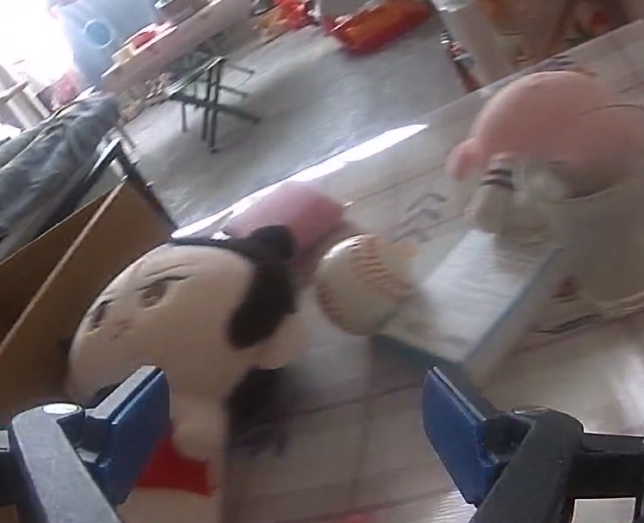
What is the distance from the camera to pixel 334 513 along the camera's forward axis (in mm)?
275

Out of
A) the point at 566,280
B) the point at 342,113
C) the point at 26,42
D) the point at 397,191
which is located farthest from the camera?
the point at 26,42

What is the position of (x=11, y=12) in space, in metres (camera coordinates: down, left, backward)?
(-1.509, 1.899, -3.388)

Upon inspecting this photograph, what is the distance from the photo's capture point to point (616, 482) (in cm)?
9.1

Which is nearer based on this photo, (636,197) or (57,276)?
(636,197)

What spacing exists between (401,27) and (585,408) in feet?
7.432

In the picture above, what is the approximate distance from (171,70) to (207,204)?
39.54 inches

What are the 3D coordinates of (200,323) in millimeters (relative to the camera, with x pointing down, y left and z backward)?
(31, 61, -320)

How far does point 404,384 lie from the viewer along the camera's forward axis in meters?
0.322

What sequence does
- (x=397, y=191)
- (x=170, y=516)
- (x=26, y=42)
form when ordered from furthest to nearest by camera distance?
(x=26, y=42), (x=397, y=191), (x=170, y=516)

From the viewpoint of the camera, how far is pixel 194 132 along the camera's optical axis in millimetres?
2728

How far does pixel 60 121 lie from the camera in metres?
1.378

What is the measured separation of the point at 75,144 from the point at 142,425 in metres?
1.332

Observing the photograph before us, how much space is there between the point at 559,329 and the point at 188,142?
252.8 centimetres

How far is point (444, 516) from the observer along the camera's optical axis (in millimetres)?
242

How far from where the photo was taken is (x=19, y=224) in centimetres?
108.8

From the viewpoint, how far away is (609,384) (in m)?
0.249

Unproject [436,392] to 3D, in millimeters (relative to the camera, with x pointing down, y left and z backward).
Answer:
(27, -23, -128)

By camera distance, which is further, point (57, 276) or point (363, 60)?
point (363, 60)

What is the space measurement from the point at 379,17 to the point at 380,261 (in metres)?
2.166

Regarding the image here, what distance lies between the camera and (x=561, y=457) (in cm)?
8.9

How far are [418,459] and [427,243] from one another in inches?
6.74

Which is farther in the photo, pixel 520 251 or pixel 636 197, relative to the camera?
pixel 520 251
